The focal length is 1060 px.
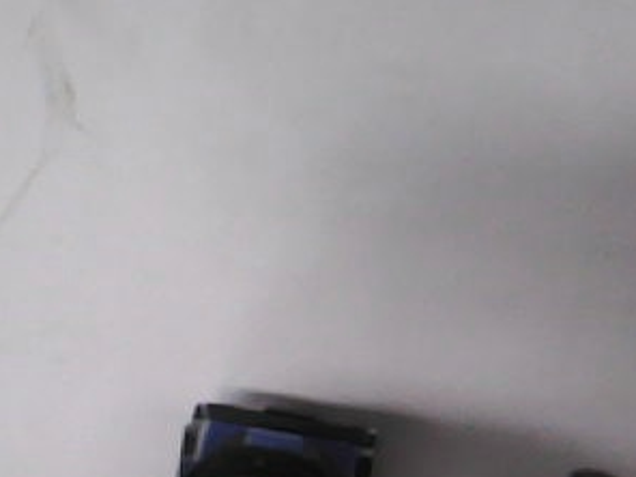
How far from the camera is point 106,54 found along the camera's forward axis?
19.4 cm

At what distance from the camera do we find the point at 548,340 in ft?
0.614

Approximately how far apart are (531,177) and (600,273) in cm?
2.1

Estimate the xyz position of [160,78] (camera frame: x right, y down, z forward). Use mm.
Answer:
(-29, -29, 193)

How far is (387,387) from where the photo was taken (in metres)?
0.188

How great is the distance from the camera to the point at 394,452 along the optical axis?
0.188m

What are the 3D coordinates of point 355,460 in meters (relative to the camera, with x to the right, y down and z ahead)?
(0.006, 0.038, 0.182)

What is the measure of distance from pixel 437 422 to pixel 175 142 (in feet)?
0.226

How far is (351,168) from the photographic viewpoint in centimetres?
19.0

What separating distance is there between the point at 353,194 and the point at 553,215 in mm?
35

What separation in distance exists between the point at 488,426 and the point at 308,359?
34 mm

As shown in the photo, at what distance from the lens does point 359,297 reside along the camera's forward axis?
189 mm

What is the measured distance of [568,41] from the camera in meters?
0.189

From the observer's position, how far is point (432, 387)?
0.188 m

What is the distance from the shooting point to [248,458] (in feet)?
0.554

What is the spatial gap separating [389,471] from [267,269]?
42mm

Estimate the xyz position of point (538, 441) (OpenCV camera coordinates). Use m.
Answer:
(0.038, 0.036, 0.187)

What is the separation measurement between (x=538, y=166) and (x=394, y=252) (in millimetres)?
29
